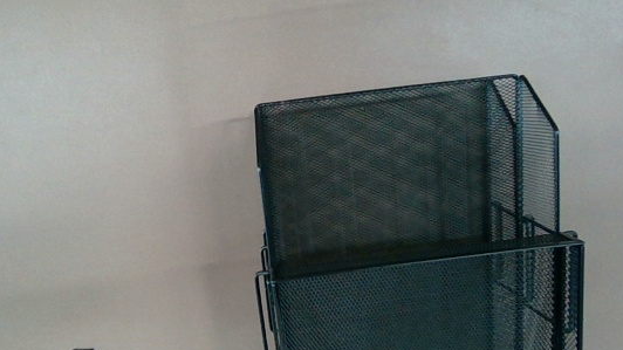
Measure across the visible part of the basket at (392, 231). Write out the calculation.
True span ≈ 31.3 cm
Opposite edges: (256, 295), (582, 256)
Apparent span = √((582 - 256)² + (295 - 256)²) = 328 px
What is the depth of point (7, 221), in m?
0.50
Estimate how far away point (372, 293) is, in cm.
50.3
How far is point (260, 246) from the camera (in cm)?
50.6
